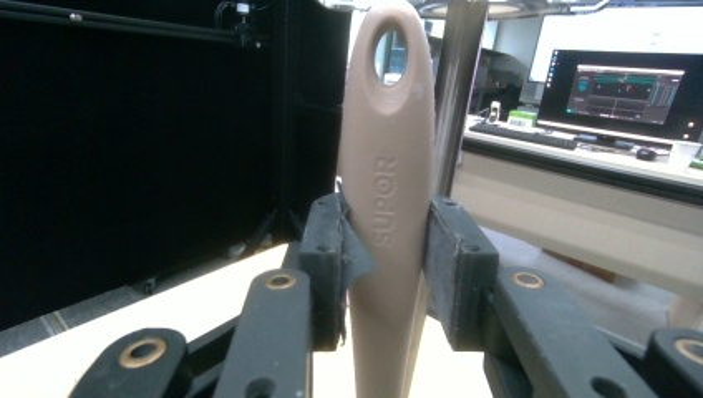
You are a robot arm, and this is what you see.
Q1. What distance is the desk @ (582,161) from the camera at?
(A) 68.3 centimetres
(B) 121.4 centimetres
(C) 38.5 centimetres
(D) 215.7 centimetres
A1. (B)

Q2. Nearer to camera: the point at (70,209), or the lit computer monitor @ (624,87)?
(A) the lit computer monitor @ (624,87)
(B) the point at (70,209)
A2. (B)

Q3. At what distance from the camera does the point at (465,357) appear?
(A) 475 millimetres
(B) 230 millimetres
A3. (A)

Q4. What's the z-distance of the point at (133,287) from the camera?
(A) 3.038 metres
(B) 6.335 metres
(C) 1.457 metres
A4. (C)

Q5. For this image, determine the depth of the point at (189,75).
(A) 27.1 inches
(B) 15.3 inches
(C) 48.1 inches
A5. (C)

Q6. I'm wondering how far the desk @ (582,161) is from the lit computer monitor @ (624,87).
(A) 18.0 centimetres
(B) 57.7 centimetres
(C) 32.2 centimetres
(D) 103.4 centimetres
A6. (B)

